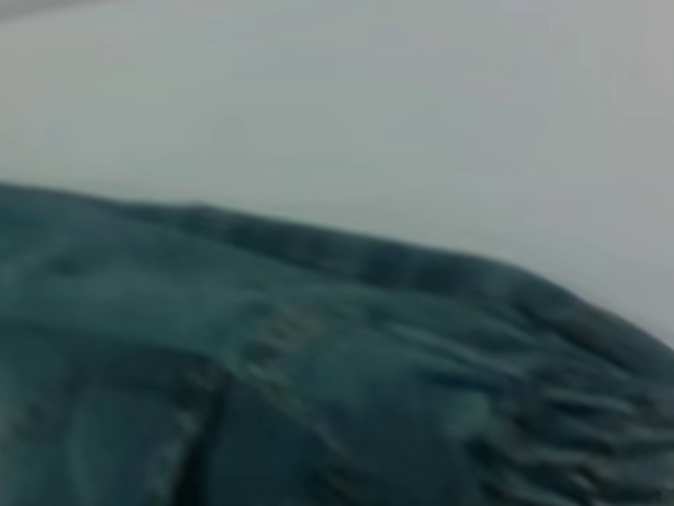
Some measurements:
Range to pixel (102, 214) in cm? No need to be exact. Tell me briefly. 46 cm.
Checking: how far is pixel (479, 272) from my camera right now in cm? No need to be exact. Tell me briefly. About 35 cm from the camera.
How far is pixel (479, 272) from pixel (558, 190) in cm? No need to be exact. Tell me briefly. 4 cm or so.
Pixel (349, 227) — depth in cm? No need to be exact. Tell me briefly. 41 cm, roughly.
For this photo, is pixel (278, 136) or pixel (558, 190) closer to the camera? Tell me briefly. Pixel (558, 190) is nearer.
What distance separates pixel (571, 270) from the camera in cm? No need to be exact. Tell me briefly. Close to 35 cm.
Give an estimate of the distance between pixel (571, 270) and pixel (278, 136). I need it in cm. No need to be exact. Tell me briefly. Roughly 13 cm.
